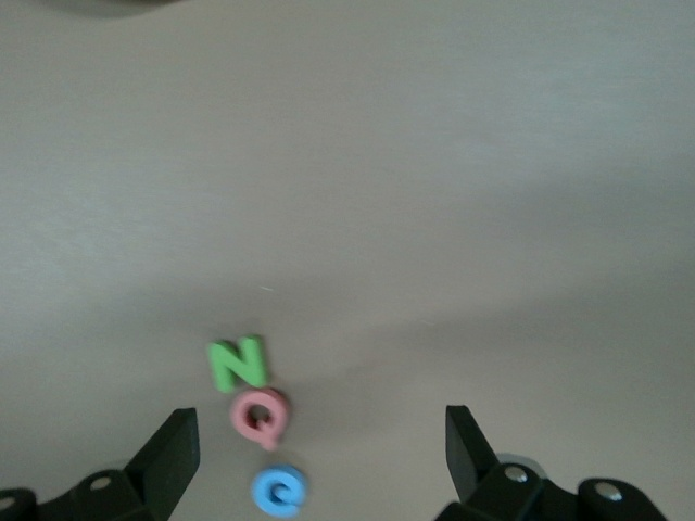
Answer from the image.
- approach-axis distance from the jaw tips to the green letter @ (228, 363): 0.096 metres
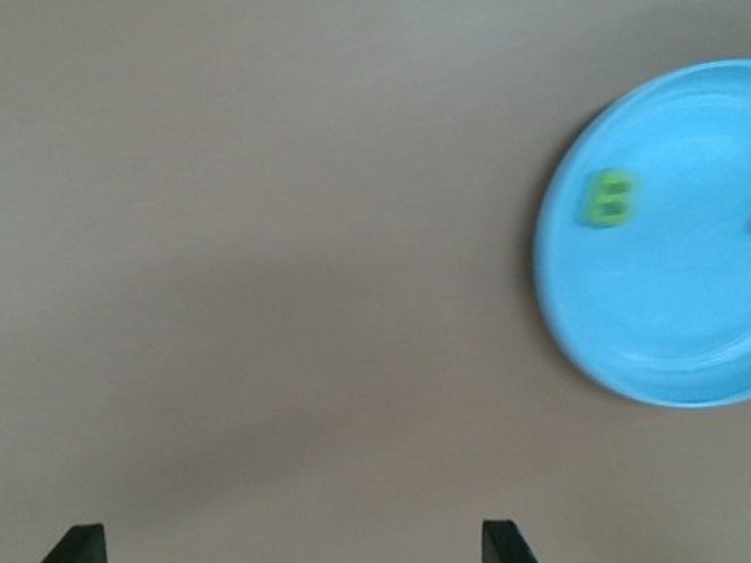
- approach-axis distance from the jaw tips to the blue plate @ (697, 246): 0.222 metres
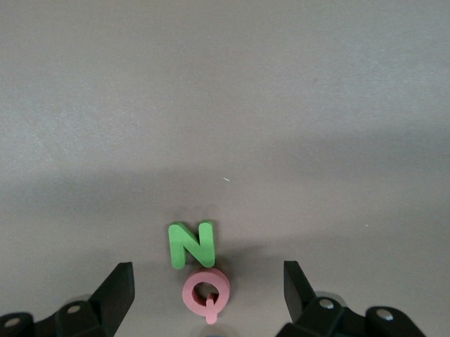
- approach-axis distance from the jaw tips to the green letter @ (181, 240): 0.024 metres
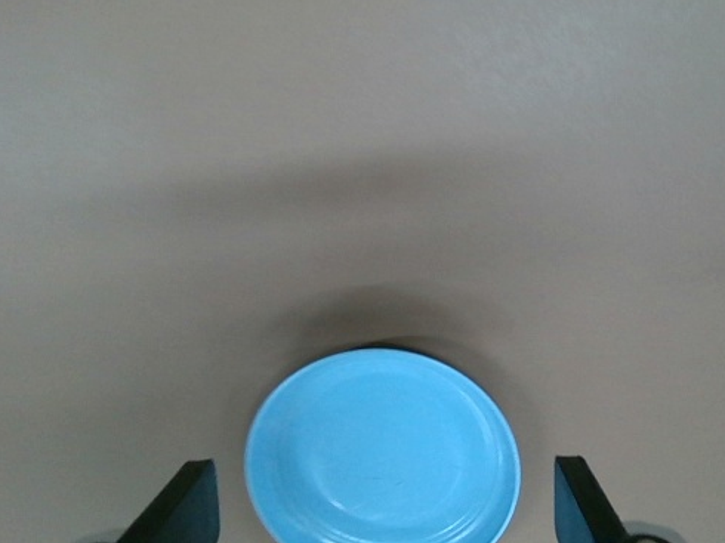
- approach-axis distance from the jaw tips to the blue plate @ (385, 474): 0.255 metres
